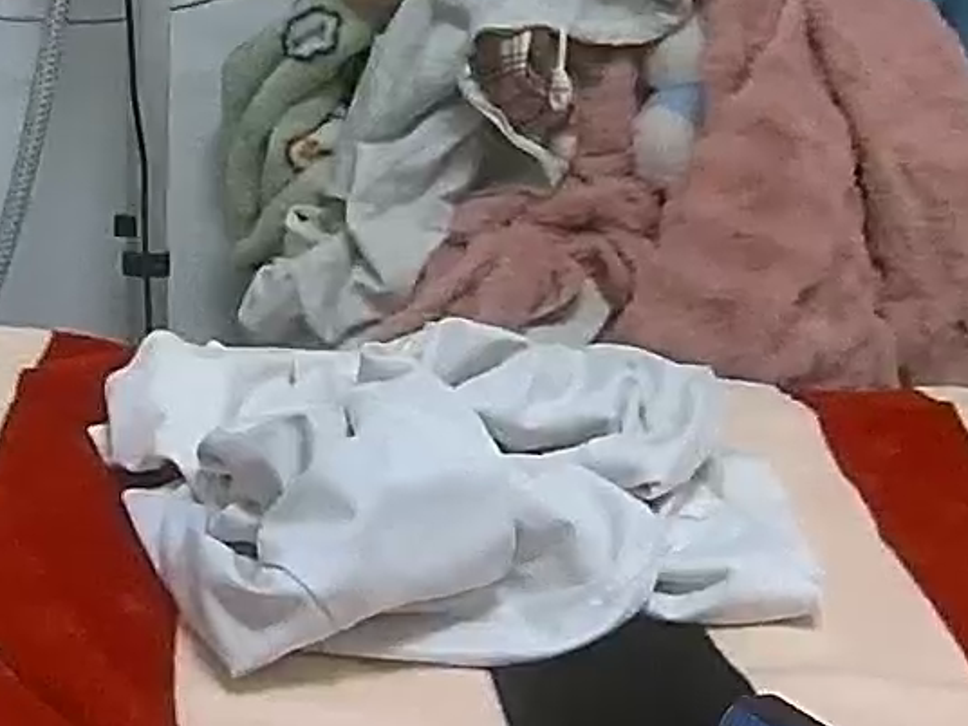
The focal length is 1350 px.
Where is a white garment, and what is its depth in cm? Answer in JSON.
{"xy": [456, 490], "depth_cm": 46.5}
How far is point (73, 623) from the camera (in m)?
0.462
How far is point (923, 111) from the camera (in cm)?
119.3
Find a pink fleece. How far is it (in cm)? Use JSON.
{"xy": [847, 221], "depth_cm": 115.6}
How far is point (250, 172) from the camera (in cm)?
154.9
